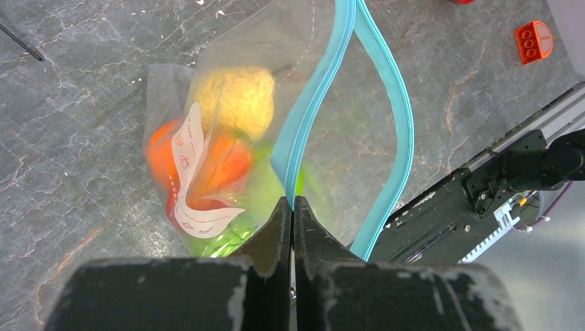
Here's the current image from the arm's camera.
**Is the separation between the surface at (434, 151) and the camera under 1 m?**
Yes.

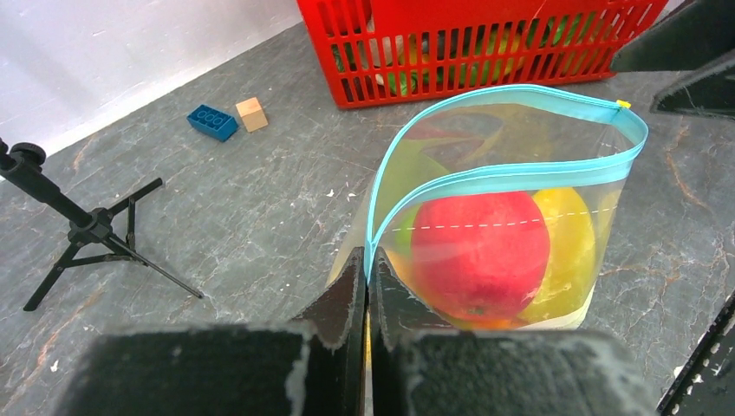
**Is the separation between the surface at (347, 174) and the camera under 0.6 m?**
Yes.

